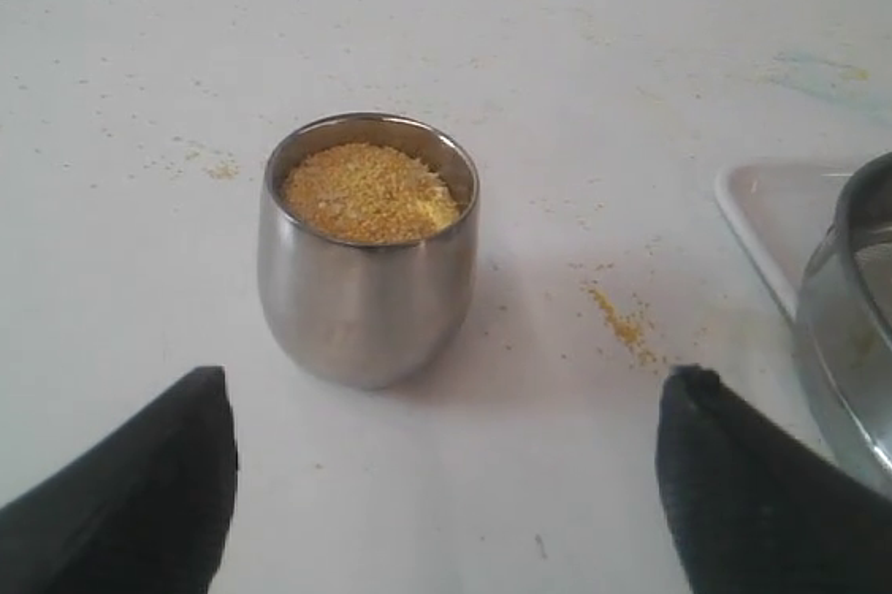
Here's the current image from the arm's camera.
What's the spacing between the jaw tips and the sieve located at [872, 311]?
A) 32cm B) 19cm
B) 19cm
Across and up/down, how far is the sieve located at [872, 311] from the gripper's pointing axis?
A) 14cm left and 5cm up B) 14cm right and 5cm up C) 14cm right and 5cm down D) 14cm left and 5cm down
C) 14cm right and 5cm down
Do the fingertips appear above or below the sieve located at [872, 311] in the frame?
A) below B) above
A) below
